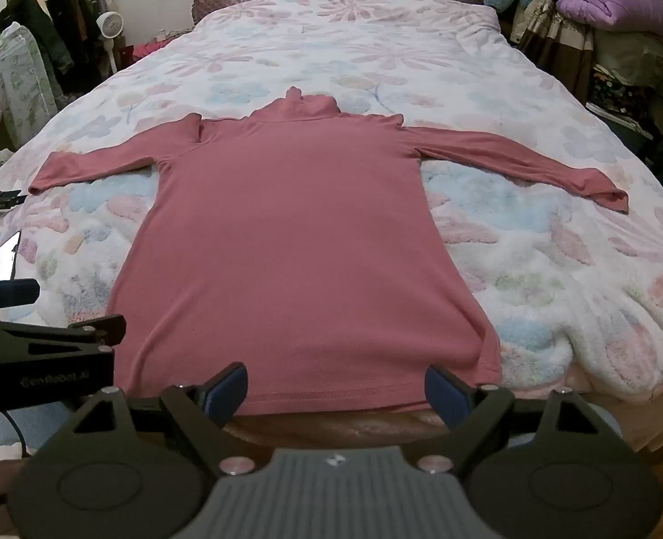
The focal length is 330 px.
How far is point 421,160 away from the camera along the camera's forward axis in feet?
1.590

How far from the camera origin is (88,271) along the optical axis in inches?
12.55

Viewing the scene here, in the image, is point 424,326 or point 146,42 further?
point 146,42

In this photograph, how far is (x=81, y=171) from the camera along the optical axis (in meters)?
0.501

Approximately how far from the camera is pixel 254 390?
0.817ft

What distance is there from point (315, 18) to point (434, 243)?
5.326ft

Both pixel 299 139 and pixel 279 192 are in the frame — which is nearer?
pixel 279 192

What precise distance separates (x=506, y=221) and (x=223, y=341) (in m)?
0.359

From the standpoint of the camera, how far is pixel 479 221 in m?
0.384

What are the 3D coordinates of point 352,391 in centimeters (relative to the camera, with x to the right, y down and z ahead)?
(1.6, 9.5, 25.2)

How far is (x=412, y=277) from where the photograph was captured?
0.319 metres

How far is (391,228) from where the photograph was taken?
0.369 meters

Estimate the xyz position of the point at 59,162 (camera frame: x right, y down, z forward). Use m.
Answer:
(-0.563, -0.233, 0.508)

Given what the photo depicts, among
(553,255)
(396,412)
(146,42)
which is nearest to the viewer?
(396,412)

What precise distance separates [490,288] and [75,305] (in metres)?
0.452

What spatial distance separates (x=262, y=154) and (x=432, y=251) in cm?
28.6

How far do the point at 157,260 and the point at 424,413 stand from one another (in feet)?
0.996

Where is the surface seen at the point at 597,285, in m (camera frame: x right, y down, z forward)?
(0.328, 0.014, 0.322)

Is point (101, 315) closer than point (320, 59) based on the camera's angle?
Yes

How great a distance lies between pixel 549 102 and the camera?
704mm

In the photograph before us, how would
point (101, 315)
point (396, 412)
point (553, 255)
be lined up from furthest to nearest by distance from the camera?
point (553, 255), point (101, 315), point (396, 412)

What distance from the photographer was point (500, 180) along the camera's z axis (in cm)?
46.8

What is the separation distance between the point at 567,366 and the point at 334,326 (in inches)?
8.55
